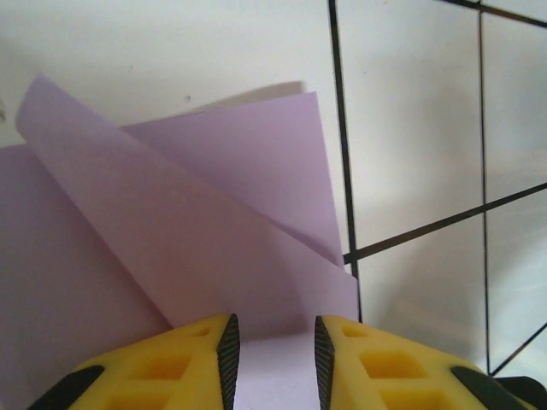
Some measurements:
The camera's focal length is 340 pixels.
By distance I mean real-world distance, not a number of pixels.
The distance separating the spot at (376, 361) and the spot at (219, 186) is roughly six centimetres.
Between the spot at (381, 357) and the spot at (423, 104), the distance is eleven centimetres.
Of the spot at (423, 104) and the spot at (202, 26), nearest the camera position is the spot at (202, 26).
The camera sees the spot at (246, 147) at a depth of ten centimetres.
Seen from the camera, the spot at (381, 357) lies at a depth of seven centimetres.
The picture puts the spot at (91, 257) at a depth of eight centimetres.
